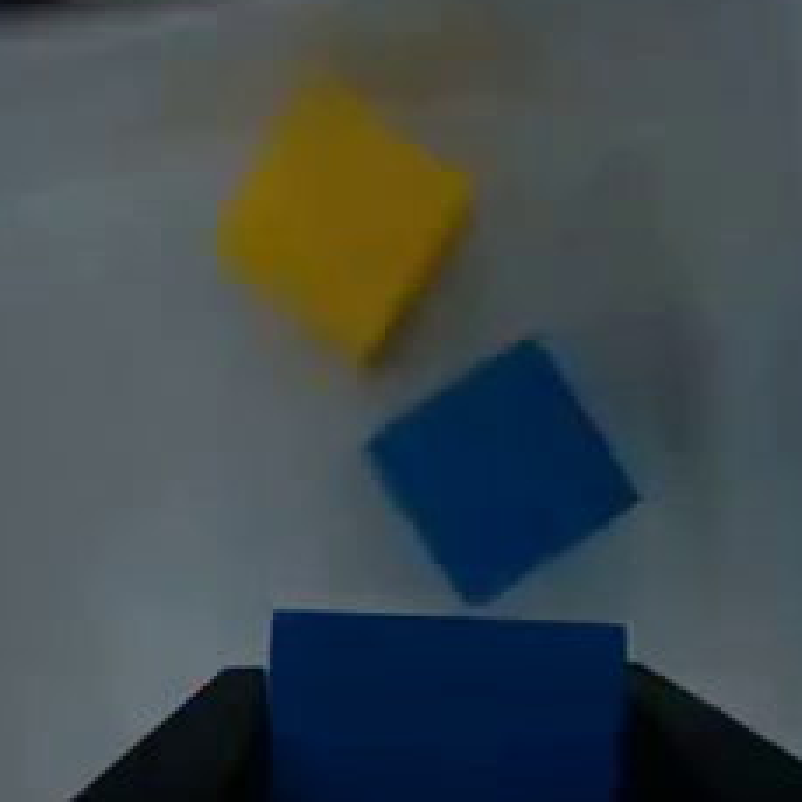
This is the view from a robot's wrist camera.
In standard image coordinates, where y grows downward, which of the blue block near [443, 796] or the yellow block near [344, 211] has the larger y value?
The blue block
If the camera's near clipping plane were pushed steadily outward, which of the yellow block near [344, 211] or the blue block near [443, 796] would get clipped first?
The blue block
Once the picture is rotated 180 degrees, which would have the larger top-origin y pixel value, the blue block near [443, 796] or the yellow block near [344, 211]?
The yellow block
